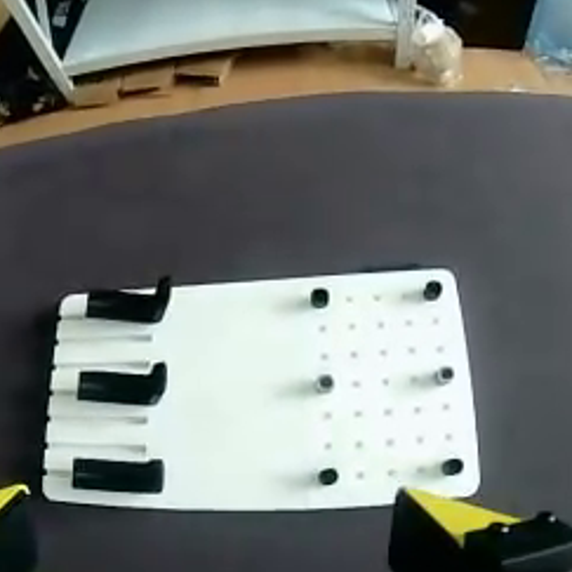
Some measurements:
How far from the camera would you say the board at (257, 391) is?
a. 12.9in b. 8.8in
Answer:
a
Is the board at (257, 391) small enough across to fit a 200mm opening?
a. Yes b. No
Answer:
a
